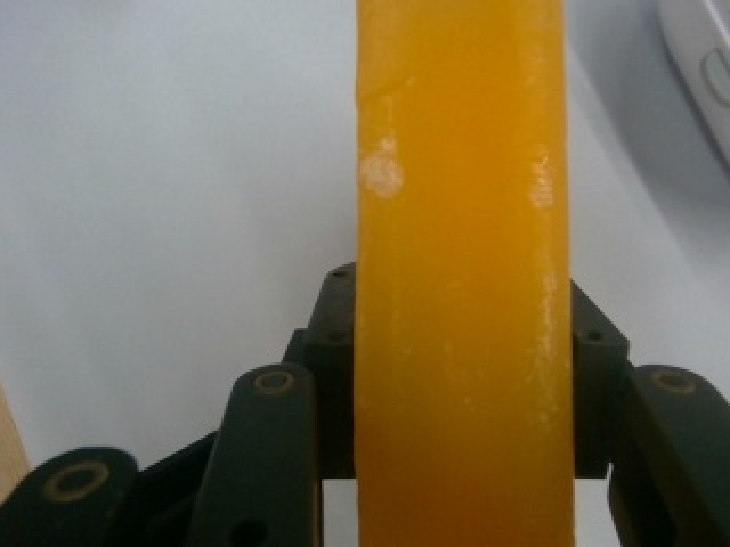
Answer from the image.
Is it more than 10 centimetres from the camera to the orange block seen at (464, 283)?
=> No.
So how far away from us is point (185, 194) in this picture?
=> Roughly 18.9 centimetres.
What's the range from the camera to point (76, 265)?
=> Roughly 18.5 centimetres.
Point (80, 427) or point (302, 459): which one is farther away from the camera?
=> Point (80, 427).
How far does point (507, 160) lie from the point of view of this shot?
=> Roughly 6.8 centimetres.
